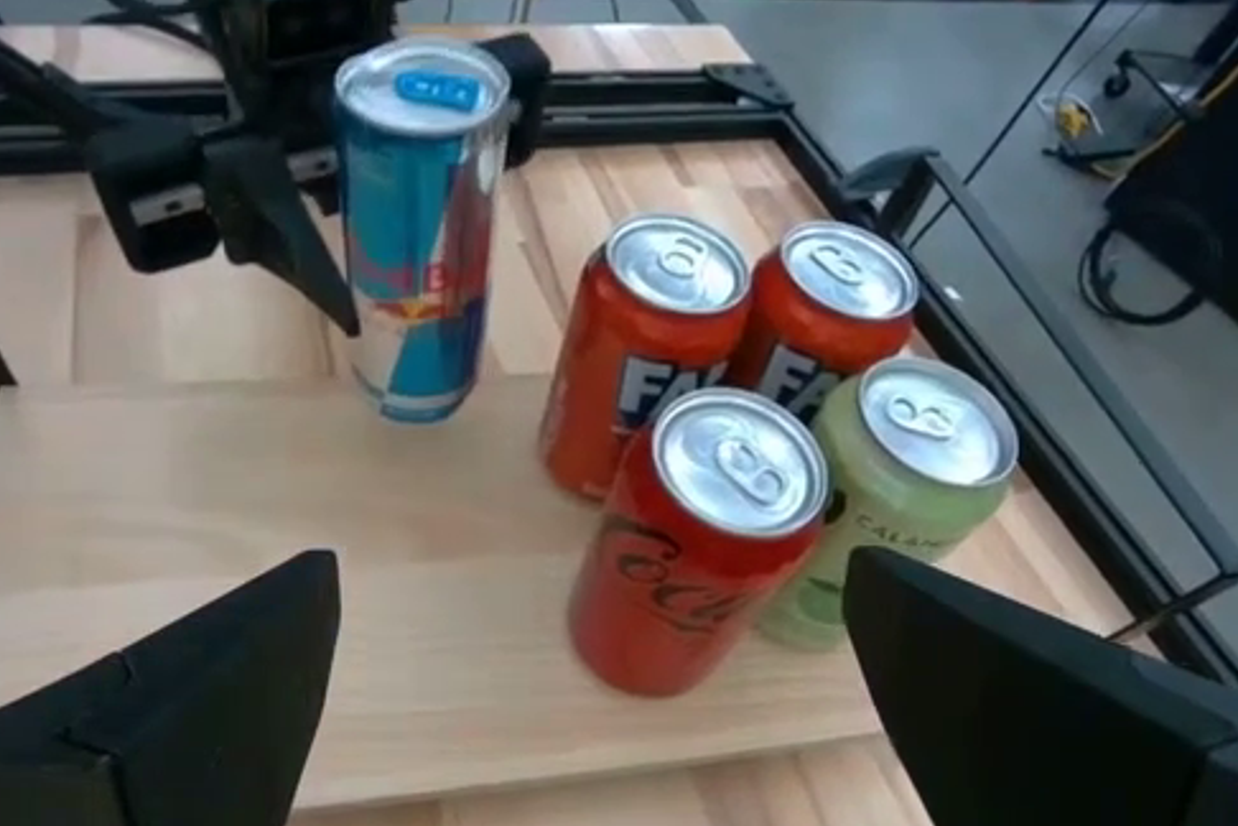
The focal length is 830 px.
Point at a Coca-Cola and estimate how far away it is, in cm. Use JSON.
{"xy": [696, 546], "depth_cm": 24.3}
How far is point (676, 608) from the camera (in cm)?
26.8
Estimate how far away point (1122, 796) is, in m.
0.064
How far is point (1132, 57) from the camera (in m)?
2.725
